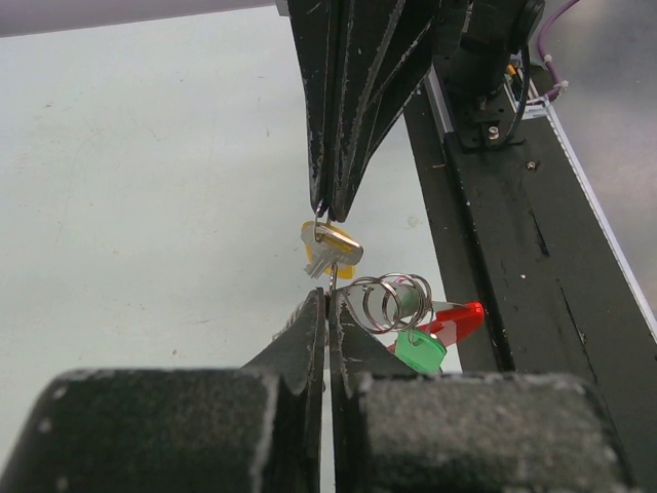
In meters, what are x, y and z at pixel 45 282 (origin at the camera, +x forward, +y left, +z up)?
(0.397, 0.286, -0.033)

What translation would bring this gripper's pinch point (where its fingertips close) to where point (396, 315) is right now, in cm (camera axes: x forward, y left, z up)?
(1.0, -2.8, -0.9)

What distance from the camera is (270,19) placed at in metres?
0.59

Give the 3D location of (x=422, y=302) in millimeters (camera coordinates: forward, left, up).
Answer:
(166, -37, -22)

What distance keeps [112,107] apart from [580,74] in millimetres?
594

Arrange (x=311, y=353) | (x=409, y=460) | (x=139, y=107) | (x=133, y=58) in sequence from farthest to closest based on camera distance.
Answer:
(x=133, y=58)
(x=139, y=107)
(x=311, y=353)
(x=409, y=460)

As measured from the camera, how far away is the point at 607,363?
1.050 ft

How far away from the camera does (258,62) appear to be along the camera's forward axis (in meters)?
0.55

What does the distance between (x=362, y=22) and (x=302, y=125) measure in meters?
0.37

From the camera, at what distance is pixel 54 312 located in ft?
1.25

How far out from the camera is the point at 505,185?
0.41 meters

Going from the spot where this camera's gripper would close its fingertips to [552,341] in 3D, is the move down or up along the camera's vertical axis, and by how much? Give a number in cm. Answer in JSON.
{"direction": "down", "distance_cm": 5.9}

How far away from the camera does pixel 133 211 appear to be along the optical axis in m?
0.43

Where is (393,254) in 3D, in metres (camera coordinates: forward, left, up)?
(0.387, -0.059, -0.004)

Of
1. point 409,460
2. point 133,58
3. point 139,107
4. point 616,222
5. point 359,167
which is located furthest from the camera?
point 133,58

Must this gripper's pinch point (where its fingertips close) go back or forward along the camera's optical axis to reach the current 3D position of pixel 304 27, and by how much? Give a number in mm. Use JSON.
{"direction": "back", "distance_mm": 23}

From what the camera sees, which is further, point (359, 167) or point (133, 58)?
point (133, 58)

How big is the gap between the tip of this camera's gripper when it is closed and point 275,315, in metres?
0.23

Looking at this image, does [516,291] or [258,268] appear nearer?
[516,291]

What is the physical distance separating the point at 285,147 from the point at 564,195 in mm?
301

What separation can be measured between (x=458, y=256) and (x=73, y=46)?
62.7 centimetres

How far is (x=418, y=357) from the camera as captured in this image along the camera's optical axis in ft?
0.62

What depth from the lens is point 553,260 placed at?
0.37 meters

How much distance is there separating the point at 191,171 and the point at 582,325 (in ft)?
1.38

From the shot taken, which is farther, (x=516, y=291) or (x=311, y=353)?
(x=516, y=291)

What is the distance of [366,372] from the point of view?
0.247 feet

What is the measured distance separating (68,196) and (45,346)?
0.579 feet
